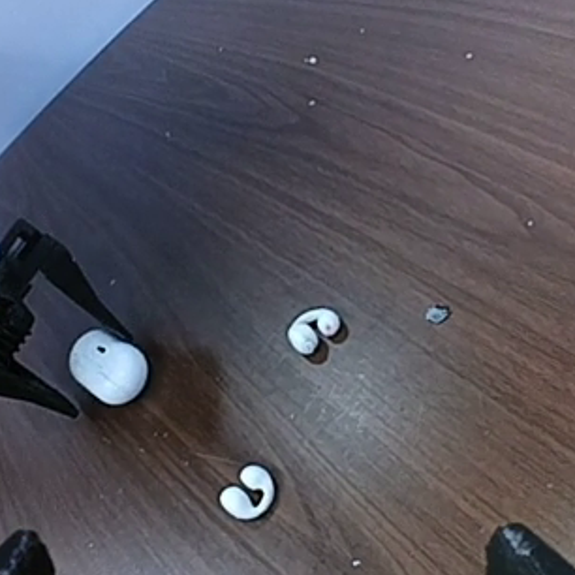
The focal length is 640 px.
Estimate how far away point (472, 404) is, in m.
0.276
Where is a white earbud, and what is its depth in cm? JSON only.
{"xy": [322, 322], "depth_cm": 33.7}
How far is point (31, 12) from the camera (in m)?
0.751
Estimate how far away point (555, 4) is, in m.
0.405
